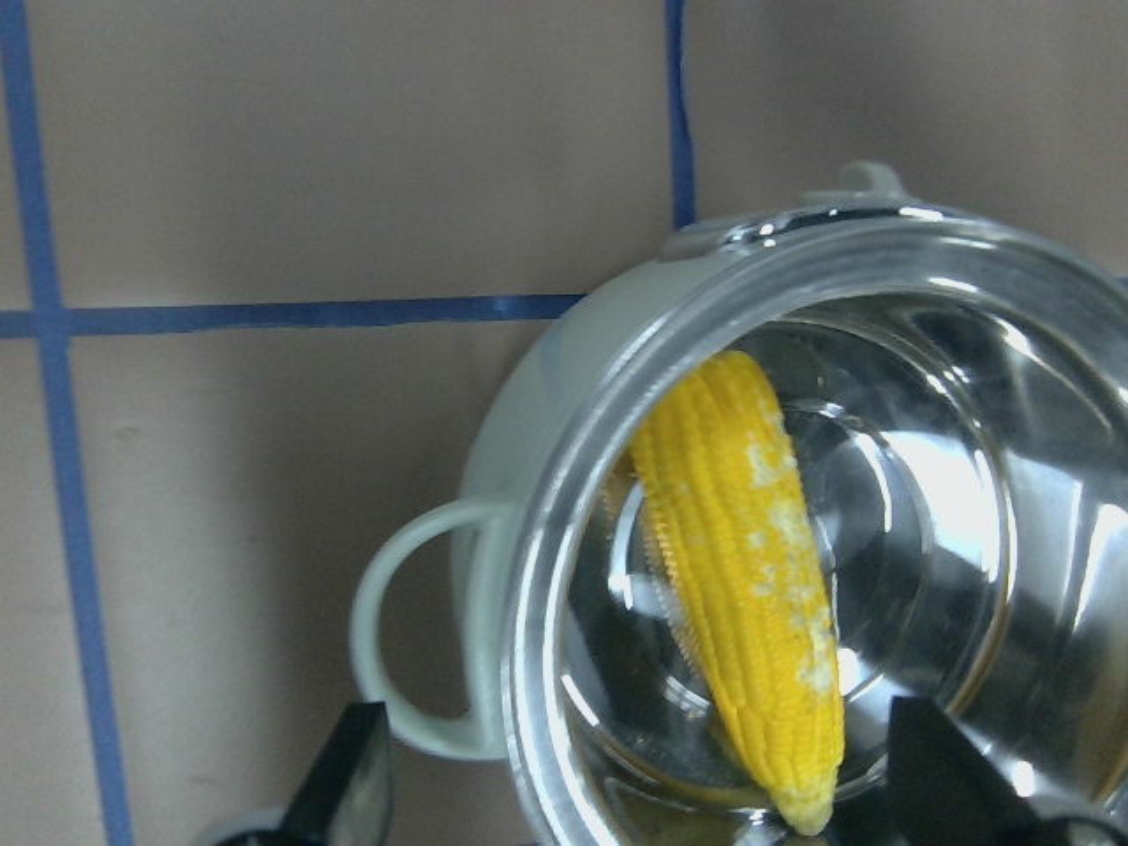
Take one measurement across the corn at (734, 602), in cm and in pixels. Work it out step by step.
Real size: about 4.8 cm
Endpoints: (687, 616), (821, 578)
Size in pixels = sqrt((821 - 687)^2 + (616 - 578)^2) = 139 px
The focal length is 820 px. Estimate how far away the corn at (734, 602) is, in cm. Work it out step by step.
Distance from the camera = focal length * real size / size in pixels = 820 * 4.8 / 139 = 28.3 cm
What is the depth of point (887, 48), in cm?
36.1
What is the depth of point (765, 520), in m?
0.27
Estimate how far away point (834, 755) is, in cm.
28.9
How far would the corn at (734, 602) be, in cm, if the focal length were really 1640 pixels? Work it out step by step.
Distance from the camera = focal length * real size / size in pixels = 1640 * 4.8 / 139 = 56.6 cm
